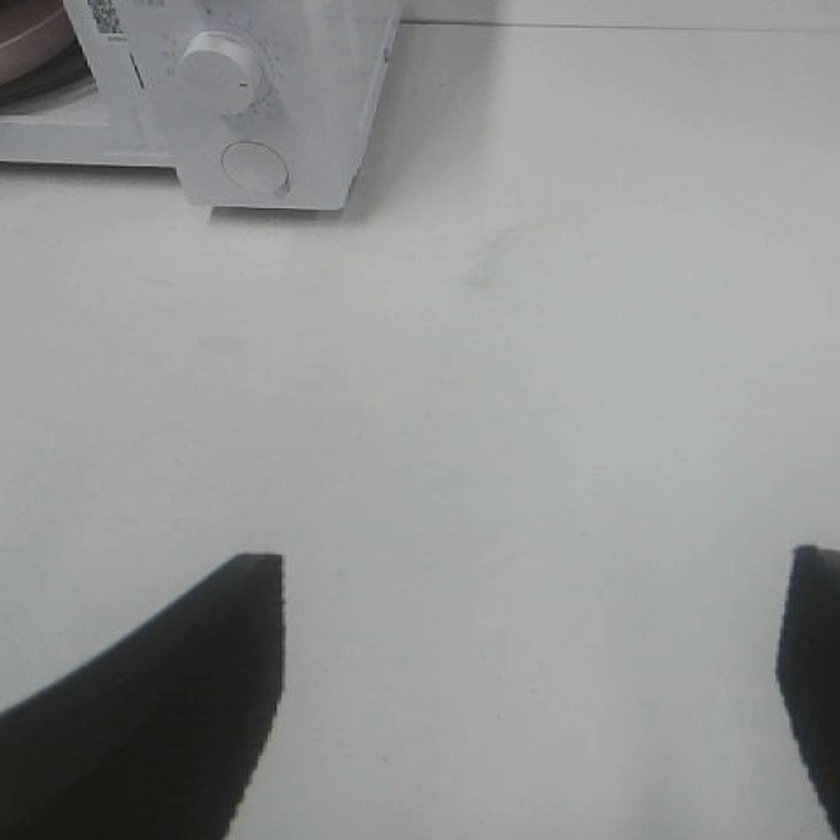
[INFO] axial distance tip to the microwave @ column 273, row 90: 15 inches
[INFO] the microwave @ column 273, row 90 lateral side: left
